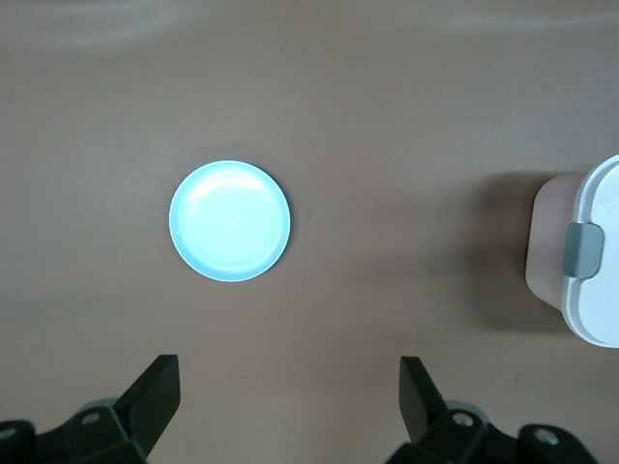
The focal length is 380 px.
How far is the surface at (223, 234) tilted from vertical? roughly 89 deg
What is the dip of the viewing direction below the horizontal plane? roughly 83 deg
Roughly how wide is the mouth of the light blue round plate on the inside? roughly 17.4 centimetres
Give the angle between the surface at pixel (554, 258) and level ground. roughly 77 deg
